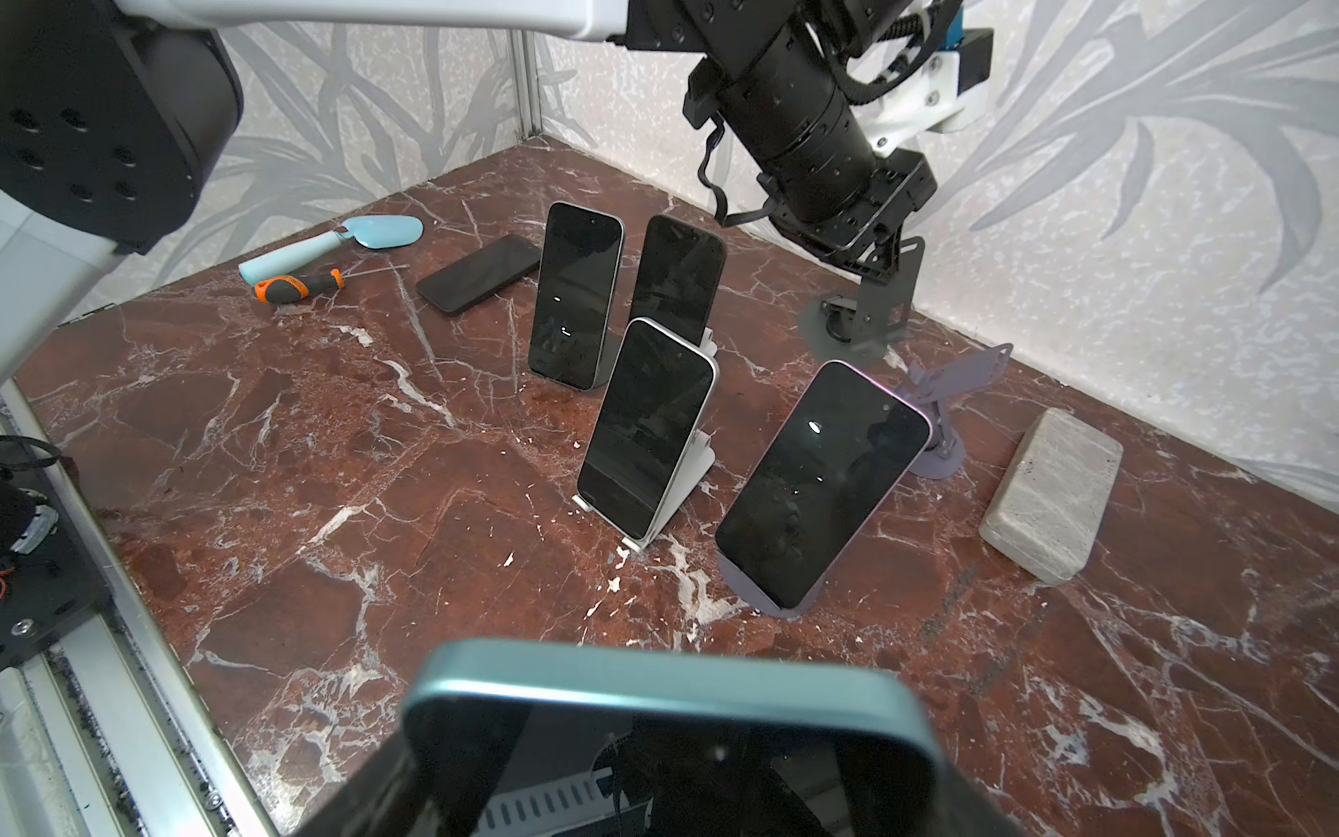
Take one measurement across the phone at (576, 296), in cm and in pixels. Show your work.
Physical span ≈ 6.9 cm
Endpoints: (538, 290), (611, 303)
Span in pixels = sqrt((611 - 538)^2 + (303 - 290)^2) = 74 px
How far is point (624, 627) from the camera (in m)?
0.338
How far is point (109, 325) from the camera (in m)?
0.476
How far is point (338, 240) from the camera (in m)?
0.559
